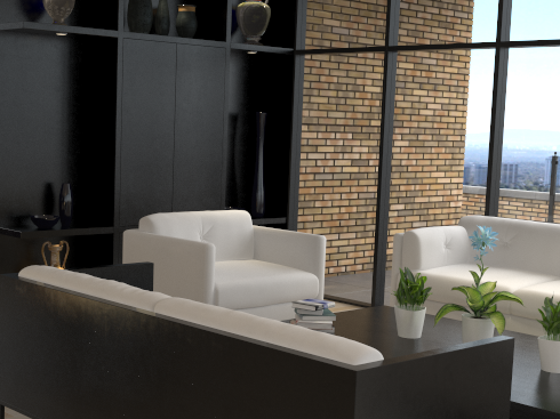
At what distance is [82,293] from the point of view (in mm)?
3905

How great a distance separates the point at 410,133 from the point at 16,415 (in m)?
4.06

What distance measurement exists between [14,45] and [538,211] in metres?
3.82

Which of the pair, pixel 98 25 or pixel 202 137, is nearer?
pixel 98 25

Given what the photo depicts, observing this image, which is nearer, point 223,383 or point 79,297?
point 223,383

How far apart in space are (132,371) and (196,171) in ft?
14.2

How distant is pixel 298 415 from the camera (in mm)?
3034

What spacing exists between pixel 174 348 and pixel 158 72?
14.4 ft

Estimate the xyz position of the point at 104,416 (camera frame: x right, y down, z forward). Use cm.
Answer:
(-66, 78, 376)

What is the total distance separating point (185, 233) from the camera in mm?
6298

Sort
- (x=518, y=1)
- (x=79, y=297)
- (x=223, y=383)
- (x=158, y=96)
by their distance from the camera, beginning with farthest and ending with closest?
(x=158, y=96), (x=518, y=1), (x=79, y=297), (x=223, y=383)

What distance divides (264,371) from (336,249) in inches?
205

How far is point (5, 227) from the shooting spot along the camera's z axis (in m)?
7.02

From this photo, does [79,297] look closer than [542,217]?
Yes

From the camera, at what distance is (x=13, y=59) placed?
7.05m

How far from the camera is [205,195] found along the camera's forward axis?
26.1ft

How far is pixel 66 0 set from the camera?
22.9 ft

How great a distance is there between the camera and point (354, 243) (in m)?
8.18

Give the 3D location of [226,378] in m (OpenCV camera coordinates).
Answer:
(-0.17, 0.55, 3.26)

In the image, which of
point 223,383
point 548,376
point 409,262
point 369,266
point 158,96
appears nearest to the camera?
point 223,383

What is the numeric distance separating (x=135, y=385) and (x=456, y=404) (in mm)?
1153

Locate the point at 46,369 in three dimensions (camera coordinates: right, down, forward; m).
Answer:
(-0.95, 0.65, 4.05)

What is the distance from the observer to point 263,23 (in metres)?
8.30
